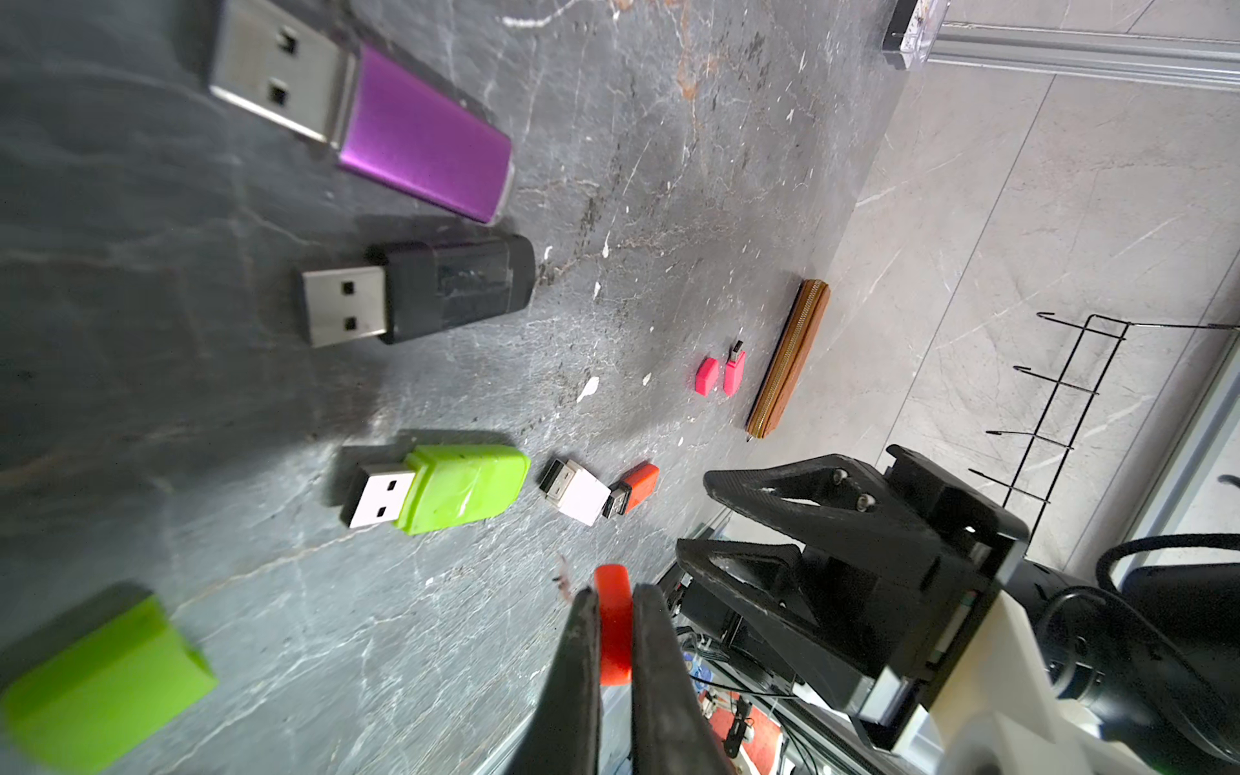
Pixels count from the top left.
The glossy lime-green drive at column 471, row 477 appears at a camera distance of 112 mm.
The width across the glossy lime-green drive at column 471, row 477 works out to 20 mm.
